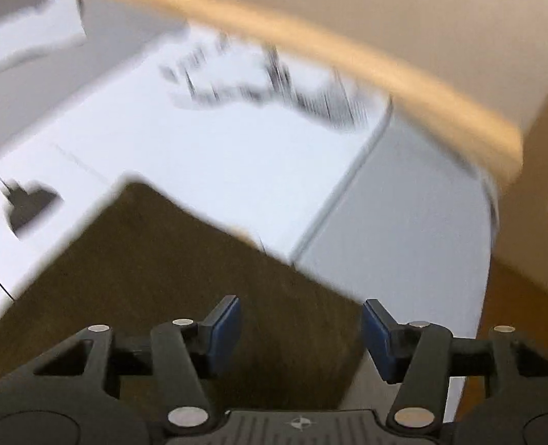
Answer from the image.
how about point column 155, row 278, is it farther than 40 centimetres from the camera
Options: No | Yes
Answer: No
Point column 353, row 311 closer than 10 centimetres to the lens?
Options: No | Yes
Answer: No
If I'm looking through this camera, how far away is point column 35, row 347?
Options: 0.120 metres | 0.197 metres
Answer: 0.197 metres
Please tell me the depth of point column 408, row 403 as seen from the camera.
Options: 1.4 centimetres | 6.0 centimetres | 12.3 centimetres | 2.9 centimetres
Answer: 6.0 centimetres
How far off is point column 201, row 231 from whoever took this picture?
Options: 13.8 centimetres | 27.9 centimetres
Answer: 27.9 centimetres
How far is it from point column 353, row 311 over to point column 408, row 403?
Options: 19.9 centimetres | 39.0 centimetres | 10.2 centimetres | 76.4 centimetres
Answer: 19.9 centimetres
